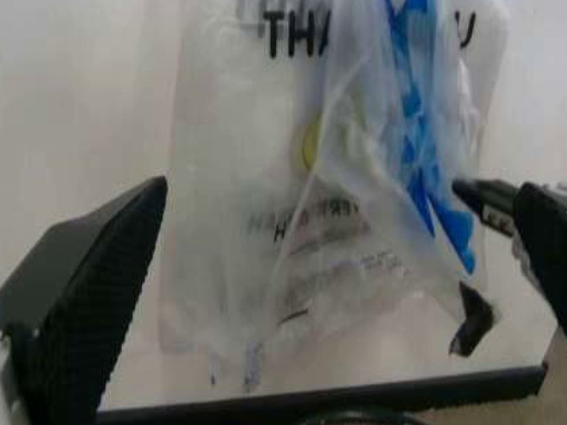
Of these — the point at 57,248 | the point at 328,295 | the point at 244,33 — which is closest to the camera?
the point at 57,248

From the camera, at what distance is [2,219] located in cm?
43.2

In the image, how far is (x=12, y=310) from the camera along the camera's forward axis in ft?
0.253

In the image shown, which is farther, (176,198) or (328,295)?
(328,295)

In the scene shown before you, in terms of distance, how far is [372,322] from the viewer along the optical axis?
2.023 feet

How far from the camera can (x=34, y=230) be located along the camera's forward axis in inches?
17.46

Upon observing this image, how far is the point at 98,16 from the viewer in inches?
15.26

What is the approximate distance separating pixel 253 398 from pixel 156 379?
13.3cm

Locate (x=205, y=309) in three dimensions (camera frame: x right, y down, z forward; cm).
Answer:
(-7.2, 6.7, 41.4)

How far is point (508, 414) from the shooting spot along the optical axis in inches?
29.59

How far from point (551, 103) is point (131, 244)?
0.609 metres

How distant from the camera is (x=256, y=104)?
0.379 meters

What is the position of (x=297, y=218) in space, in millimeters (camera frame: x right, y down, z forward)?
(14, 4, 438)

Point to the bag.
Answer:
(406,123)

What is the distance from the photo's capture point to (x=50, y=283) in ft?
0.270

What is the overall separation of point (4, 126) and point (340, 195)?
0.320 meters

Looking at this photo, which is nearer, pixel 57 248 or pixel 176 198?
pixel 57 248

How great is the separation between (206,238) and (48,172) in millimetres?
164
